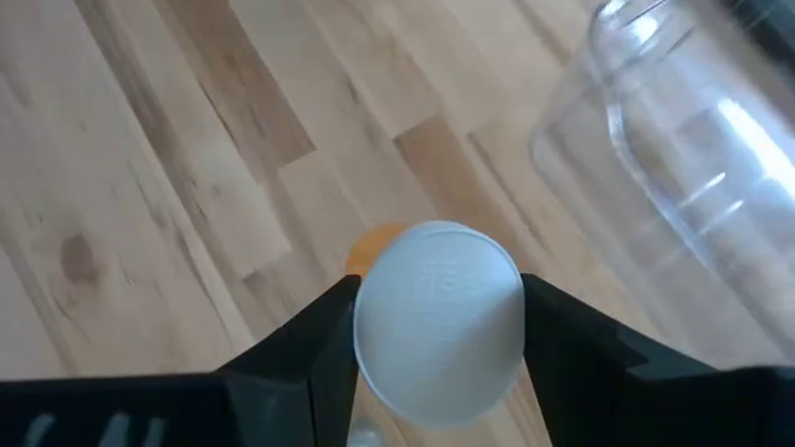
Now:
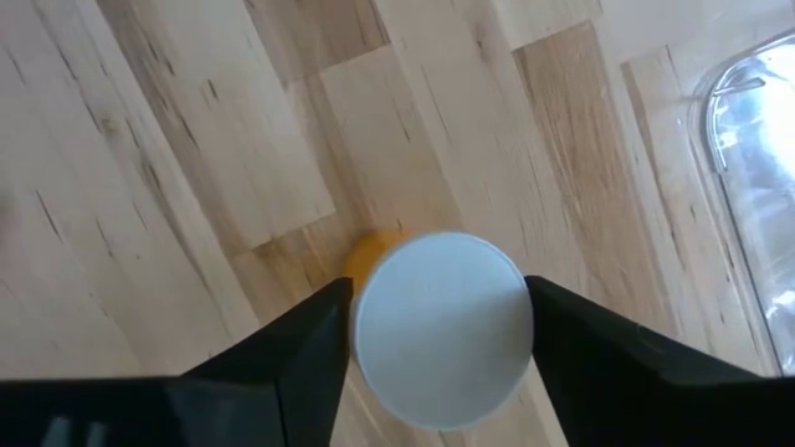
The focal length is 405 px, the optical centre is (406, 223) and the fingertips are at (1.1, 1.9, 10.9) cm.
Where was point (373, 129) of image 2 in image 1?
[311, 198]
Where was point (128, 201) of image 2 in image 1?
[169, 262]
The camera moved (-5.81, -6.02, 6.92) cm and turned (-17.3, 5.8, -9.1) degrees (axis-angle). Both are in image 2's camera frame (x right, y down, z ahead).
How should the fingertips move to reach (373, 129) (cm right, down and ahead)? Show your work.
In image 1: (311, 198)
Lens distortion: small
With the camera's turn undone = (311, 198) rotated by (17.3, -5.8, 9.1) degrees = (274, 46)
Parallax in x = 274 - 373 = -99 px
Pixels from centre = 274 - 406 = -132 px
Depth = (focal length * move right - pixels from centre * move ahead) / parallax = (405 * (-5.81) - (-132) * 6.92) / (-99) = (-2353.05 - (-913.44)) / (-99) = -1439.61 / (-99) = 14.5 cm
Right of the camera = (x - centre x) * depth / focal length = (373 - 406) * 14.5 / 405 = -1.2 cm
Down from the camera = (y - centre y) * depth / focal length = (129 - 223) * 14.5 / 405 = -3.4 cm
Offset = (right, down, depth) - fingertips = (-1.2, -3.4, 14.5) - (1.1, 1.9, 10.9) = (-2.3, -5.3, 3.6) cm
Would the fingertips close on that exact spot? no
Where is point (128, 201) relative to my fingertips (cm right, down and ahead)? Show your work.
In image 1: (169, 262)
Lens distortion: small
With the camera's turn undone = (169, 262) rotated by (17.3, -5.8, 9.1) degrees = (108, 91)
Parallax in y = 91 - 201 = -110 px
Pixels from centre = 91 - 223 = -132 px
Depth = (focal length * move down - pixels from centre * move ahead) / parallax = (405 * (-6.02) - (-132) * 6.92) / (-110) = (-2438.1 - (-913.44)) / (-110) = -1524.66 / (-110) = 13.9 cm
Right of the camera ≈ -9.7 cm
Down from the camera ≈ -0.8 cm
Offset = (right, down, depth) - fingertips = (-9.7, -0.8, 13.9) - (1.1, 1.9, 10.9) = (-10.8, -2.7, 3.0) cm
Would the fingertips close on that exact spot? no
